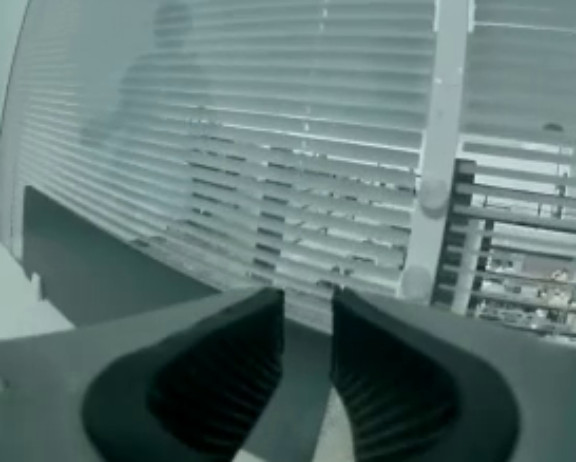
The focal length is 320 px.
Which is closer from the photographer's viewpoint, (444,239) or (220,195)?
(444,239)

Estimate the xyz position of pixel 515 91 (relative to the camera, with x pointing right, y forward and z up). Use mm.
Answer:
(232, 254, 126)

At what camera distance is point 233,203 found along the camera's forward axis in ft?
1.362

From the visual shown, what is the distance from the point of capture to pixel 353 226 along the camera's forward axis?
0.349 m

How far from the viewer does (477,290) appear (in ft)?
0.968

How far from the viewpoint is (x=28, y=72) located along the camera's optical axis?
690mm

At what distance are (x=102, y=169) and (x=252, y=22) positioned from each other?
0.382 metres

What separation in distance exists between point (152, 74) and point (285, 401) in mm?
515

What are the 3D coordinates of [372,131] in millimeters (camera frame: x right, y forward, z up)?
(92, 326, 105)

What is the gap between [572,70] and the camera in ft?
0.725

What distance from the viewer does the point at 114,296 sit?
20.30 inches

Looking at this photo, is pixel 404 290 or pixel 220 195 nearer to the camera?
pixel 404 290

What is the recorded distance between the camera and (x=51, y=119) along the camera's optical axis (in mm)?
625

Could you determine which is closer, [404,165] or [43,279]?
[404,165]

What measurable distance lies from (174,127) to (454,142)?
387 mm

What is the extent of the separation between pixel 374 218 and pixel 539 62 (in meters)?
0.241

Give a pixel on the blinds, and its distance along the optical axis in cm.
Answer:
[281, 195], 38.3 cm

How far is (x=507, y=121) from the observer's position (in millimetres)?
264

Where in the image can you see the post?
(439, 15)
